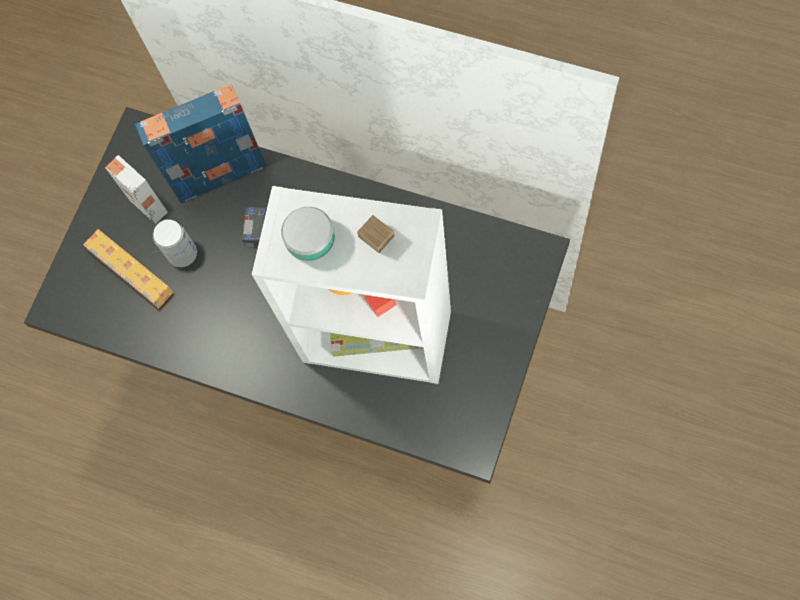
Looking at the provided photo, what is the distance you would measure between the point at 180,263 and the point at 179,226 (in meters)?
0.108

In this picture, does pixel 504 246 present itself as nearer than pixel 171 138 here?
No

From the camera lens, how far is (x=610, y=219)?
132.96 inches

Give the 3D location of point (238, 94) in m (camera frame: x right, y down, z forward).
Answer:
(-0.386, -0.491, 2.643)

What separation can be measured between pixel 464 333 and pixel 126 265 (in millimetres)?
739

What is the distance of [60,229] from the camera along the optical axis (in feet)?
11.479

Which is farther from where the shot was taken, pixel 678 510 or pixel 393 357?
pixel 678 510

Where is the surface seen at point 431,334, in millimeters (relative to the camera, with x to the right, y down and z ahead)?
(56, 61, 1967)

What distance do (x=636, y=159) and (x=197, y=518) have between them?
5.620ft

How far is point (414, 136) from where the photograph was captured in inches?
99.26

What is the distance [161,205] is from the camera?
240.8 cm

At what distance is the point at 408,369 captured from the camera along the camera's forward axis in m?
2.278

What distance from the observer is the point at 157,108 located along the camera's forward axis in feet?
11.856

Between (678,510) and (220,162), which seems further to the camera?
(678,510)

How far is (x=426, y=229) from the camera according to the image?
1.809 m

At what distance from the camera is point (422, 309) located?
5.968 feet

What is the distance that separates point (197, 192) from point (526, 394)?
48.85 inches
